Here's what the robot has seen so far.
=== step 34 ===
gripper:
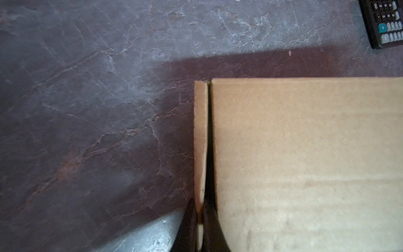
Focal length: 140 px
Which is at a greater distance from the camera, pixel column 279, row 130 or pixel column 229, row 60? pixel column 229, row 60
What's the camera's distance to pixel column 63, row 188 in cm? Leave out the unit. 9.8
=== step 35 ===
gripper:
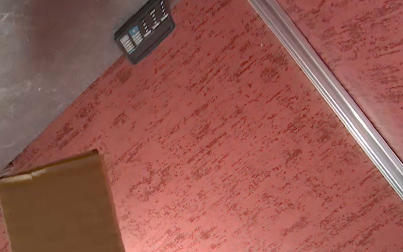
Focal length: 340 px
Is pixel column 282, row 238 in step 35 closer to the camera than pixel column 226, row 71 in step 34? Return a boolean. False
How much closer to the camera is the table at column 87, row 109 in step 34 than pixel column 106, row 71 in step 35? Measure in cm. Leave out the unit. 76.7
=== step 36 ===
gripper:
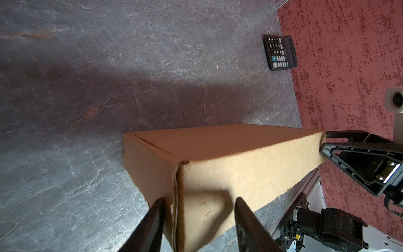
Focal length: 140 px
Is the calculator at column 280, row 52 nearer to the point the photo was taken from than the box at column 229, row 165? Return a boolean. False
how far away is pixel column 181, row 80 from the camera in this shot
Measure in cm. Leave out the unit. 28.2
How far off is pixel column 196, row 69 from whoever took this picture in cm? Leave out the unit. 30.8
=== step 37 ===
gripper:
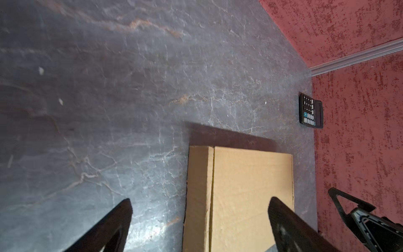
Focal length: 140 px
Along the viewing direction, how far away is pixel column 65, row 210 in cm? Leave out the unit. 13.6
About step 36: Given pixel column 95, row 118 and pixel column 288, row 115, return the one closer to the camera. pixel column 95, row 118
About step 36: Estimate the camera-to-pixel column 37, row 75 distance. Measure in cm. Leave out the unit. 16.5
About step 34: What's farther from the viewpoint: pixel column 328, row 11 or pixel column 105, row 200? pixel column 328, row 11
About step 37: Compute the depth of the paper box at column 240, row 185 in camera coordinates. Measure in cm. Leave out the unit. 21.9
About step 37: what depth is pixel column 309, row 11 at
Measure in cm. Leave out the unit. 46.3
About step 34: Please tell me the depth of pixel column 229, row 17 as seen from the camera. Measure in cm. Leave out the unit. 16.9
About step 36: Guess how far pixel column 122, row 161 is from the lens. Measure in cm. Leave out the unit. 20.5
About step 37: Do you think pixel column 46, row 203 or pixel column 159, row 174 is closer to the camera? pixel column 46, row 203
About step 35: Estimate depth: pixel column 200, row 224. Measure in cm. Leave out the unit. 92.2
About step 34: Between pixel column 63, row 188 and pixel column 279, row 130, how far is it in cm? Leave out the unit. 15.9
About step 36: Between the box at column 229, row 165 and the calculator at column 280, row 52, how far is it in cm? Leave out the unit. 57.8
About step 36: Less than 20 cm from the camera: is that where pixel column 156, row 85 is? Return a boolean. False
